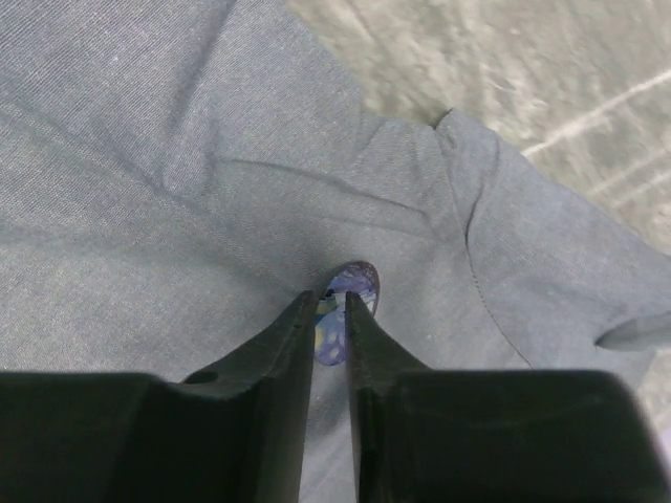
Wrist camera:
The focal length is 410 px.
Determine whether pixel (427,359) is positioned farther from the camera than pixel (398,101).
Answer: Yes.
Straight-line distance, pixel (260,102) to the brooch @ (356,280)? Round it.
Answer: 7 centimeters.
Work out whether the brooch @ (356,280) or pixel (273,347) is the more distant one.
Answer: The brooch @ (356,280).
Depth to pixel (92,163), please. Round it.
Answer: 12 centimeters.
